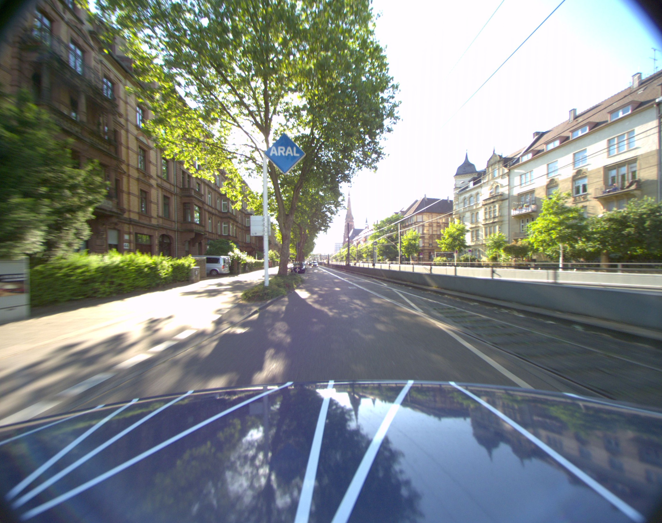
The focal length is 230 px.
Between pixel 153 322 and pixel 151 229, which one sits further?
pixel 151 229

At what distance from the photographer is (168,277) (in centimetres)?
1265

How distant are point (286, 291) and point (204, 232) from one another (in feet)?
68.6

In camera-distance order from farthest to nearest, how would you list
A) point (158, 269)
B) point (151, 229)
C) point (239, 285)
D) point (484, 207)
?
point (484, 207)
point (151, 229)
point (239, 285)
point (158, 269)

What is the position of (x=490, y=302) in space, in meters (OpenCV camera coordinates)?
(5.32, 1.37, 7.76)

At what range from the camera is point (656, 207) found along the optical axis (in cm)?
1909

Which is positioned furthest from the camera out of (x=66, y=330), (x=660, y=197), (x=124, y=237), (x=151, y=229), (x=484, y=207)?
(x=484, y=207)

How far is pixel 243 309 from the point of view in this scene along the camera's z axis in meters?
8.04

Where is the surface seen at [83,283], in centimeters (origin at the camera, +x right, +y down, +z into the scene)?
(-821, 73, 781)

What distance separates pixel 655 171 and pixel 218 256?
1730 inches

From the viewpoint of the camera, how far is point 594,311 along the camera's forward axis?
4.97m

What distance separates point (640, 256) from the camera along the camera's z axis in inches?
822

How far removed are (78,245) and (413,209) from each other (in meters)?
78.8

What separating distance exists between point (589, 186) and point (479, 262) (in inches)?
584

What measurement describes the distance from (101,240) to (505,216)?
5011 cm

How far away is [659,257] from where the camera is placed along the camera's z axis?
2087 cm

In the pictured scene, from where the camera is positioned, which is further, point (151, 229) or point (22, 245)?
point (151, 229)

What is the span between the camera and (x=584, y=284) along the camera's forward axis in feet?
38.9

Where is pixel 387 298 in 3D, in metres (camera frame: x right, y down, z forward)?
(2.40, 1.59, 9.95)

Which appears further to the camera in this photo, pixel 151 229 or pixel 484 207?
pixel 484 207

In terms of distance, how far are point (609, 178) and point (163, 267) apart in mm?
43155

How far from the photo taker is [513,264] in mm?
30797

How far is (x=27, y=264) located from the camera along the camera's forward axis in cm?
633
